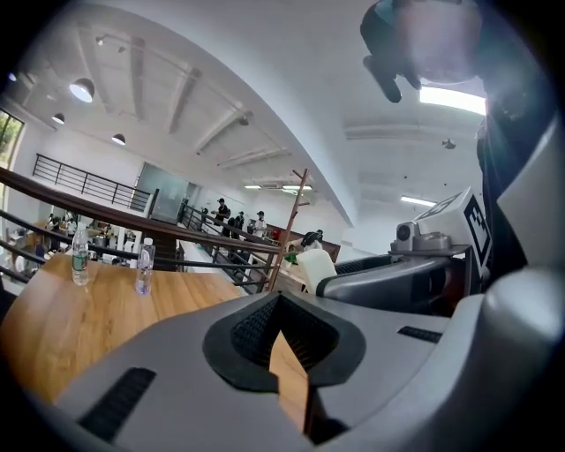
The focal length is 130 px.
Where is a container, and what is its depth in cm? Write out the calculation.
Location: (316, 264)
Edges: (301, 276), (333, 263)
Size in pixels = √((333 − 301)² + (276 − 263)²) = 35 px
Real size ≈ 2.6 cm
Distance from the camera = focal length × real size ÷ size in pixels = 130 × 2.6 ÷ 35 = 9.7 cm
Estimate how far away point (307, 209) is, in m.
4.94
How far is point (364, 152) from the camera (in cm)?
230.0
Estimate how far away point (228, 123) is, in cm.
268.3
